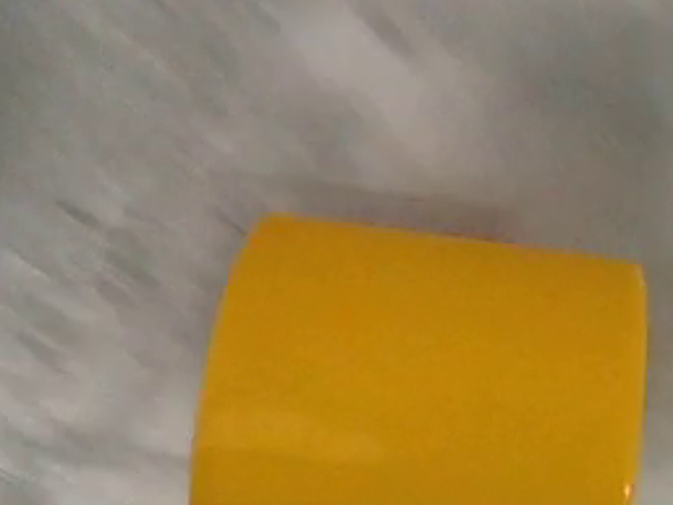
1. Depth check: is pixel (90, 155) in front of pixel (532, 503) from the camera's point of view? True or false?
false
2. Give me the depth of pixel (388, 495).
Along the camera's viewing axis, pixel (388, 495) is 3.0 in out.
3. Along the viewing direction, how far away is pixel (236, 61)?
The camera sees pixel (236, 61) at a depth of 3.9 in.
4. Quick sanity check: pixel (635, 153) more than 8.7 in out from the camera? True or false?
false
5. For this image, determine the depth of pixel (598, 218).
As far as I can tell, pixel (598, 218) is 3.8 in from the camera.
